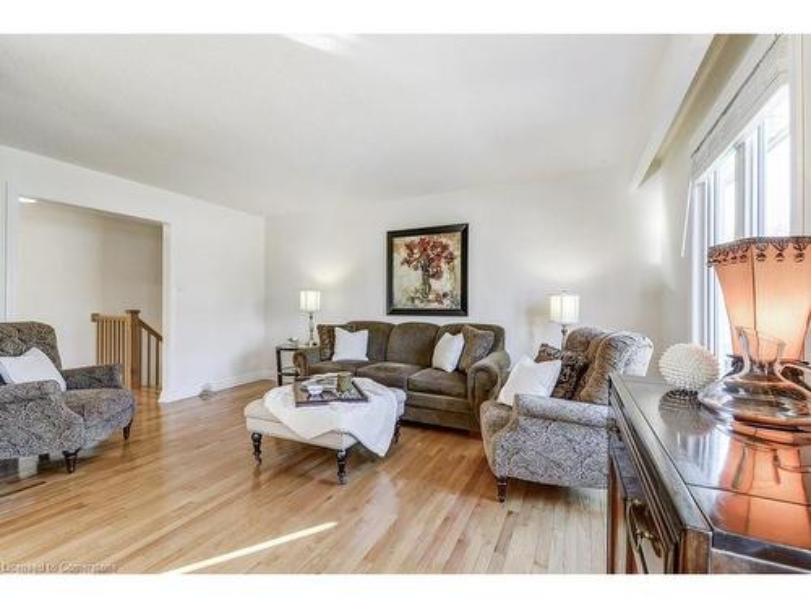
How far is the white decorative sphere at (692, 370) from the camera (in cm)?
106.3
